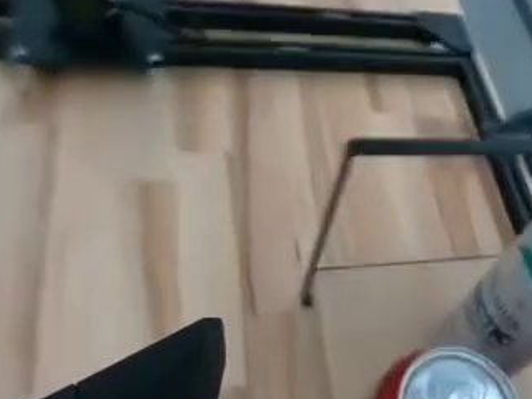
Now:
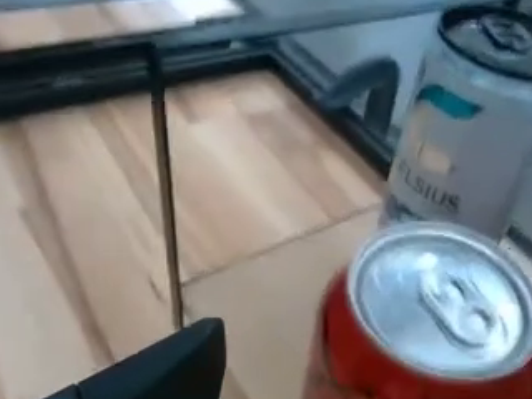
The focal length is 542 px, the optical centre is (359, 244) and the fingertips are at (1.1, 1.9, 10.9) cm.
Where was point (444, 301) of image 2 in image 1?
out of view
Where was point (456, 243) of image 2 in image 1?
[486, 373]
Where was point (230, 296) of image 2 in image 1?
[347, 295]
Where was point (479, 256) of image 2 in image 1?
[497, 389]
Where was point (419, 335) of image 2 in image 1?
out of view
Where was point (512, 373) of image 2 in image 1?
out of view
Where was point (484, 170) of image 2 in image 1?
out of view
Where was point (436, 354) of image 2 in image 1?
out of view
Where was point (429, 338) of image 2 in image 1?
out of view
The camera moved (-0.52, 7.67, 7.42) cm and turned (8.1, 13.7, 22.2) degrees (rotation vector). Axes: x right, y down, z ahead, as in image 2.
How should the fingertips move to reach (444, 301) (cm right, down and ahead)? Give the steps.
Same point in image 1: out of view, so can't triangulate
Depth ≈ 14.6 cm
Right of the camera = (x - centre x) · depth / focal length = (444 - 359) · 14.6 / 542 = 2.3 cm
Down from the camera = (y - centre y) · depth / focal length = (301 - 244) · 14.6 / 542 = 1.5 cm
From the fingertips = (right, down, depth) - fingertips = (2.3, 1.5, 14.6) - (1.1, 1.9, 10.9) = (1.2, -0.4, 3.7) cm
Would closing now pinch that exact spot? no
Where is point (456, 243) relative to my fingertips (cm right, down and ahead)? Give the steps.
Same point in image 1: (486, 373)
Lens distortion: small
Corrected for the turn = (486, 373) rotated by (-8.1, -13.7, -22.2) degrees = (413, 415)
Disparity in y = 415 - 243 = 172 px
Pixels from centre = 415 - 244 = 171 px
Depth = (focal length · move down - pixels from centre · move ahead) / disparity = (542 · 7.67 - 171 · 7.42) / 172 = (4157.14 - 1268.82) / 172 = 2888.32 / 172 = 16.8 cm
Right of the camera = (x - centre x) · depth / focal length = (456 - 359) · 16.8 / 542 = 3.0 cm
Down from the camera = (y - centre y) · depth / focal length = (243 - 244) · 16.8 / 542 = 0.0 cm
From the fingertips = (right, down, depth) - fingertips = (3.0, 0.0, 16.8) - (1.1, 1.9, 10.9) = (1.9, -1.9, 5.9) cm
Would closing now pinch that exact spot? no
